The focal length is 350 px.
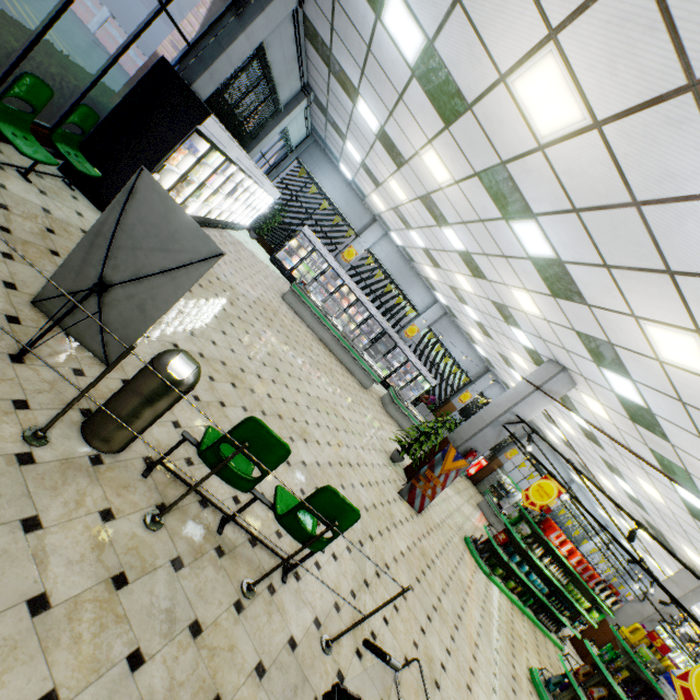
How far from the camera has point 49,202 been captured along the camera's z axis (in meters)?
4.48

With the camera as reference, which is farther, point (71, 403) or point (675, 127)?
point (675, 127)

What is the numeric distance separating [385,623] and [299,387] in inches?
172

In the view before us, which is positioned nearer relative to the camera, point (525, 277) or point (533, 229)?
point (533, 229)

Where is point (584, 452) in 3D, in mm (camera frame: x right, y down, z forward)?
(9259, 4036, 13812)

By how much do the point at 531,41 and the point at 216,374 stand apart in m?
5.12

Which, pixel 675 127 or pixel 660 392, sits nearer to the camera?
pixel 675 127

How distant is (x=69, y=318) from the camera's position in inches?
125

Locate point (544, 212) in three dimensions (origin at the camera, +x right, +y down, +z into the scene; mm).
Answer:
(2752, -1946, 4961)

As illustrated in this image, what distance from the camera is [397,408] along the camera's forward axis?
46.3 feet

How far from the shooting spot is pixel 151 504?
9.07ft

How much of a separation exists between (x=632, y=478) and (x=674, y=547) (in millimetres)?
4454

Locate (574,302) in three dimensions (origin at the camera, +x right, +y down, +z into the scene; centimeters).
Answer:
(387, -82, 603)

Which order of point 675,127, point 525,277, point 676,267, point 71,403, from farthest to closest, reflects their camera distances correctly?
1. point 525,277
2. point 676,267
3. point 675,127
4. point 71,403

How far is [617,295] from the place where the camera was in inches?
192

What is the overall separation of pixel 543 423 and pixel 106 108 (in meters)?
19.4

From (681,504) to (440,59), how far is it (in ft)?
36.3

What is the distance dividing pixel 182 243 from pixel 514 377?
49.9ft

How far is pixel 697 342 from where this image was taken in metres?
4.19

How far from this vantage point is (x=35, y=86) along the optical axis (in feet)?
12.5

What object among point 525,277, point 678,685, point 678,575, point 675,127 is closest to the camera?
point 675,127

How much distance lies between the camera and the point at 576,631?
10.8 meters

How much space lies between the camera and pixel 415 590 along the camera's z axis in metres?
5.50
